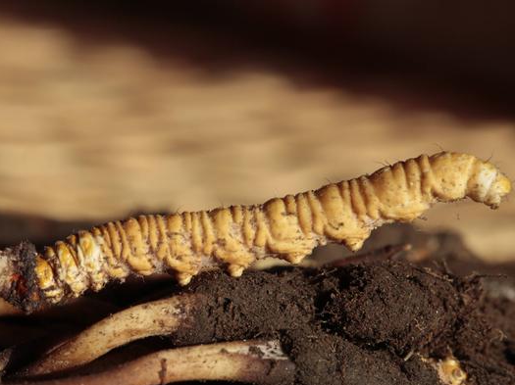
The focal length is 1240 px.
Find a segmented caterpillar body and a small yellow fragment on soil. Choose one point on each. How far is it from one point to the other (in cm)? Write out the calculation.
Segmented caterpillar body: pixel (251, 230), depth ≈ 10.3 cm
Small yellow fragment on soil: pixel (455, 380), depth ≈ 10.8 cm
Difference across the image ≈ 2.2 cm
Depth difference = 10.8 - 10.3 = 0.5 cm
Distance = sqrt(difference across the image^2 + depth difference^2) = sqrt(2.2^2 + 0.5^2) = 2.3 cm
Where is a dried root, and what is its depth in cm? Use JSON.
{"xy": [131, 379], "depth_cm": 9.9}
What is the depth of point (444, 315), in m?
0.107
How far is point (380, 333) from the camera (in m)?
0.104
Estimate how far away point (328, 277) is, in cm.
10.8
